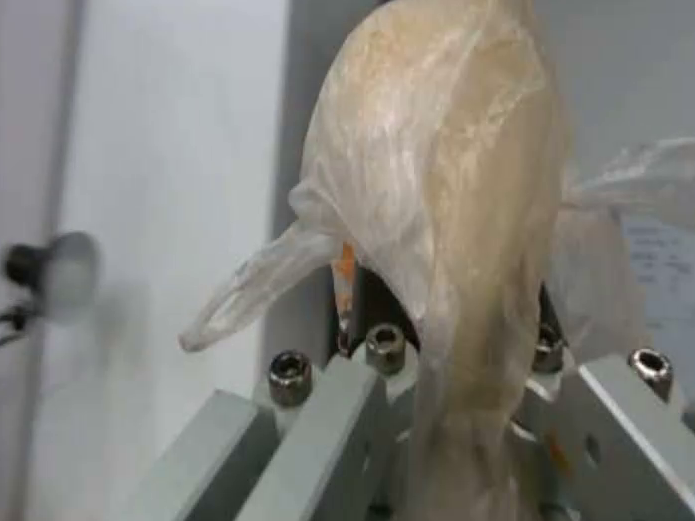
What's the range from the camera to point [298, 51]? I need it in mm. approx. 953 mm
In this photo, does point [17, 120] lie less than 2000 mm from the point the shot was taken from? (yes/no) yes
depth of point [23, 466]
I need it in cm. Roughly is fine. approx. 109 cm
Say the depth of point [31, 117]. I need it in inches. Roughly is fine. approx. 43 in
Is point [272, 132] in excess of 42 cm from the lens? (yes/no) yes
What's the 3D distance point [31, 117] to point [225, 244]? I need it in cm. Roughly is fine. approx. 53 cm
